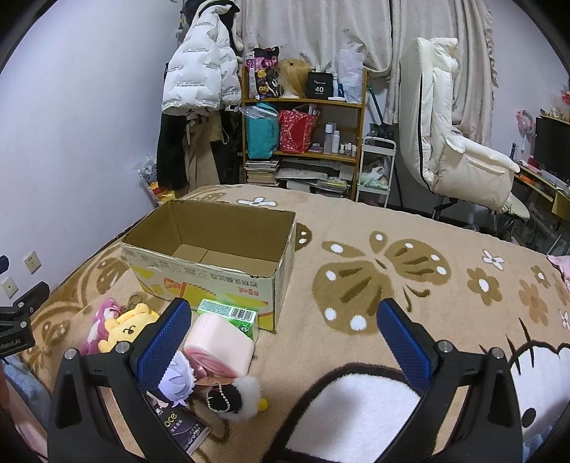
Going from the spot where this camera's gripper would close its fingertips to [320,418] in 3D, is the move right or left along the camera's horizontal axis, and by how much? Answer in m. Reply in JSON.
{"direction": "right", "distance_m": 0.040}

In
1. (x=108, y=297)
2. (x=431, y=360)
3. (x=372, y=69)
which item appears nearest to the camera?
(x=431, y=360)

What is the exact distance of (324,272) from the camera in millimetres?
387

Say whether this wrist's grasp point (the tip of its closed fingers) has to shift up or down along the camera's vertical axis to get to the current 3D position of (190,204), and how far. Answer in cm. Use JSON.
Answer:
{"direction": "up", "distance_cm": 9.3}

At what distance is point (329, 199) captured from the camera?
66.6cm

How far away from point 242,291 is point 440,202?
48.76 inches

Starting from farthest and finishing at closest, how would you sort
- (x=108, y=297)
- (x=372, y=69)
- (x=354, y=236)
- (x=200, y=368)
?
(x=372, y=69) → (x=354, y=236) → (x=108, y=297) → (x=200, y=368)

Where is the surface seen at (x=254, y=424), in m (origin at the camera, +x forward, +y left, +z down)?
(0.174, 0.033, 0.206)

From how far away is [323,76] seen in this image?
0.96m

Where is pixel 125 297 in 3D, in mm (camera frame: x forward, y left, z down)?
(303, 279, 108)

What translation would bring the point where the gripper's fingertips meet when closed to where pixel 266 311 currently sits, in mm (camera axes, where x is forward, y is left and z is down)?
(132, 23, 56)

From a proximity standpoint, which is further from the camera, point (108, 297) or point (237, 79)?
point (237, 79)

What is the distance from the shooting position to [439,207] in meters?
0.97

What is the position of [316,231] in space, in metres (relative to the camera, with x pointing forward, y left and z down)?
(0.499, -0.074, -0.011)

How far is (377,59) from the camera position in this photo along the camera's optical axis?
910 mm

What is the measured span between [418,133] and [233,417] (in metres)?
1.00

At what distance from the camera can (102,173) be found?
870 millimetres

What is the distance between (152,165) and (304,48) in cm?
120.2

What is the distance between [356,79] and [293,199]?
869 mm

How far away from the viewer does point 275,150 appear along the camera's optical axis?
1224 mm

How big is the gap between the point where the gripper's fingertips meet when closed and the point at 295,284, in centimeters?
23.7

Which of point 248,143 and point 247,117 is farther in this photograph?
point 248,143

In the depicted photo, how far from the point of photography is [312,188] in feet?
4.36

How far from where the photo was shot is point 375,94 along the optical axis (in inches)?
43.48

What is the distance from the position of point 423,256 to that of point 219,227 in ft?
1.42

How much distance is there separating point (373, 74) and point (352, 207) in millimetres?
1004

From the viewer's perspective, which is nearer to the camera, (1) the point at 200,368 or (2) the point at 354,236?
(1) the point at 200,368
